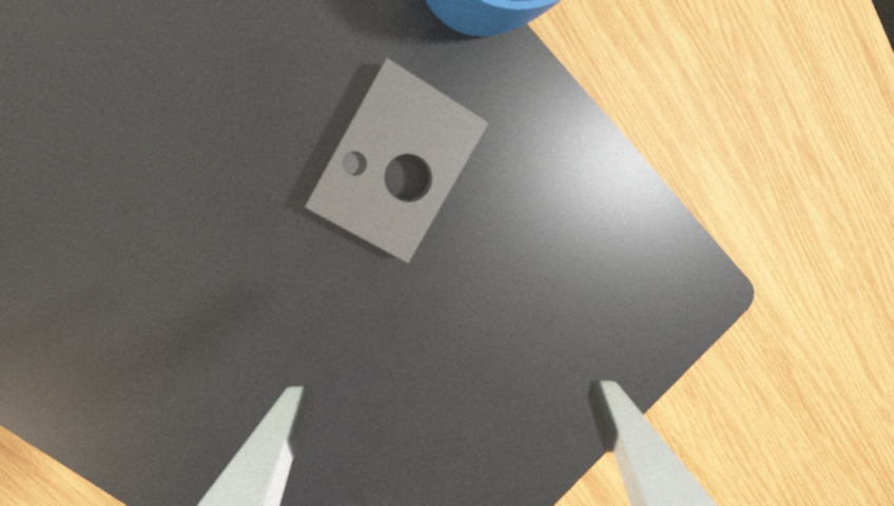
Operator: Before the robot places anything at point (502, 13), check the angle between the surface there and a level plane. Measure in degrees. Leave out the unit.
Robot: 90
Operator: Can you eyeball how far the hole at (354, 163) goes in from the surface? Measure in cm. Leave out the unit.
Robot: 0.7
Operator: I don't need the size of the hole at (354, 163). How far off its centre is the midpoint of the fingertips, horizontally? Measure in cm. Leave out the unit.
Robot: 6.4
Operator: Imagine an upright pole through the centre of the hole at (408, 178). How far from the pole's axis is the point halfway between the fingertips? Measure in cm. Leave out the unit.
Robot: 5.0
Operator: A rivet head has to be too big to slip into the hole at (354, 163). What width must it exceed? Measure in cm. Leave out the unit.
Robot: 1.3
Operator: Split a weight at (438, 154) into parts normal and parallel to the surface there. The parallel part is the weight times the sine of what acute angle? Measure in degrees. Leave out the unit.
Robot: 0
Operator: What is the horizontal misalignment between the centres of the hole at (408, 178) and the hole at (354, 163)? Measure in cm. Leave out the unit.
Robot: 2.8
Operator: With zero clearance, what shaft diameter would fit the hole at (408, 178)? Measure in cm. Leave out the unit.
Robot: 2.5
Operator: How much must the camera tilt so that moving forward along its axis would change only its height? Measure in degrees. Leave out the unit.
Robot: 13
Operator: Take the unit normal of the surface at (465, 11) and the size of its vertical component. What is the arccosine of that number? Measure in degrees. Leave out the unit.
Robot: 88
